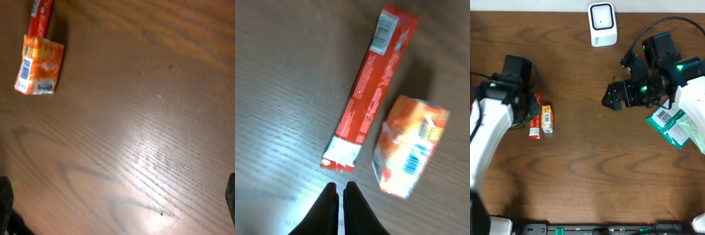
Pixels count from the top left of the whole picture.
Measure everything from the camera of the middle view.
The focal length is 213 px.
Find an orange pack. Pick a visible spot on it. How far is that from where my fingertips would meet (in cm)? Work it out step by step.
Where the fingertips would meet: pixel (335, 192), depth ≈ 9.5 cm
Orange pack: pixel (411, 147), depth ≈ 15.6 cm
Forward = object depth - fingertip depth = 15.6 - 9.5 = 6.1 cm
Right of the fingertips ≈ 5.5 cm
Down from the fingertips ≈ -1.2 cm
Distance = √(forward² + right² + down²) = √(6.1² + 5.5² + (-1.2)²) = 8.3 cm
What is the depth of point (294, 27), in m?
0.187
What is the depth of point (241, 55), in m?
0.192
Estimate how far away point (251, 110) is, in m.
0.203
